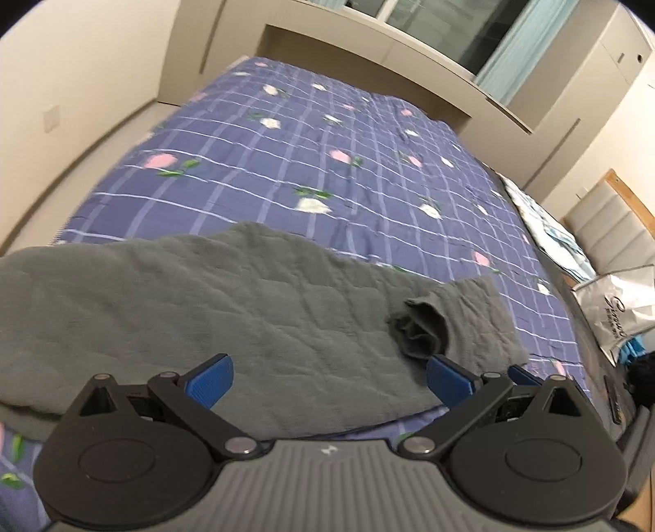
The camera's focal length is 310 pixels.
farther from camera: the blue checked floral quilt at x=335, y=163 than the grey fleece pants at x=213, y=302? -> yes
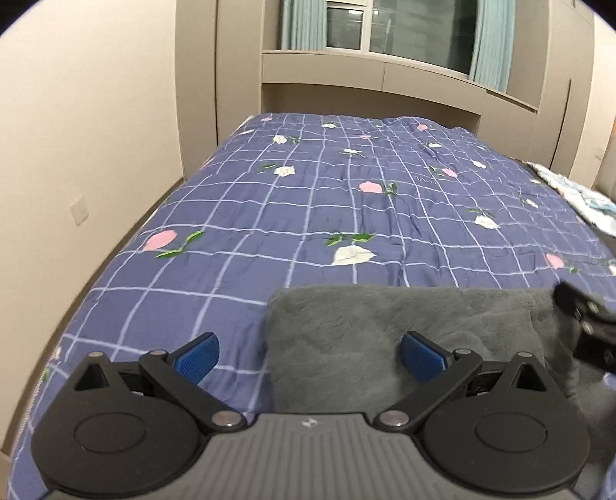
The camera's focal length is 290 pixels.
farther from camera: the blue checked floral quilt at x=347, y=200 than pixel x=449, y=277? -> yes
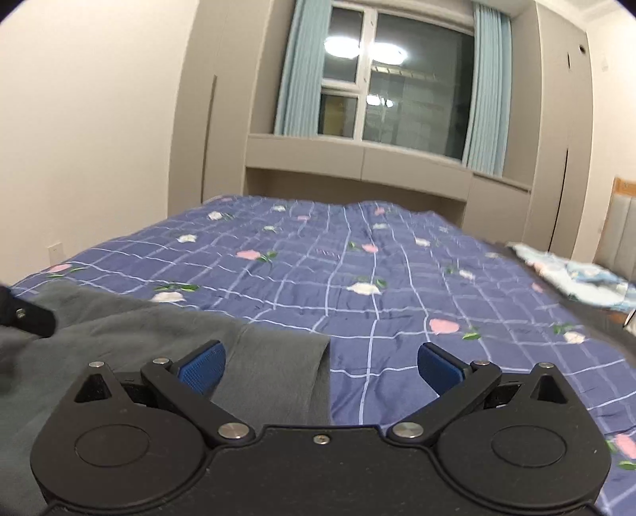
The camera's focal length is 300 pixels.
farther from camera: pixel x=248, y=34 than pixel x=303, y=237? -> yes
